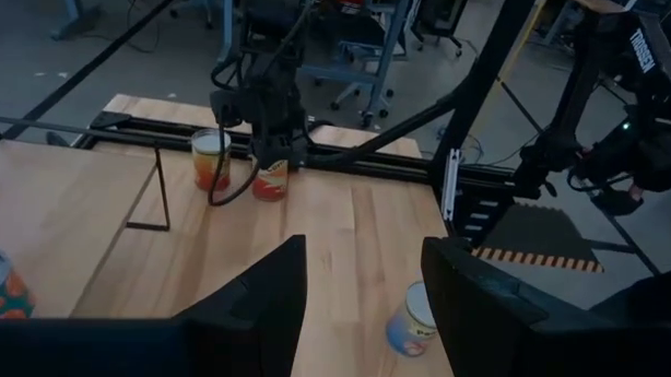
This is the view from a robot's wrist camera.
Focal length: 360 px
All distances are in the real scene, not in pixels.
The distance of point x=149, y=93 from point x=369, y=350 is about 2.60 m.
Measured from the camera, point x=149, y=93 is 2.52 m away.
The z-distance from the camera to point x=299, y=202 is 0.71 m.
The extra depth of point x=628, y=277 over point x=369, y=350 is 1.59 m.
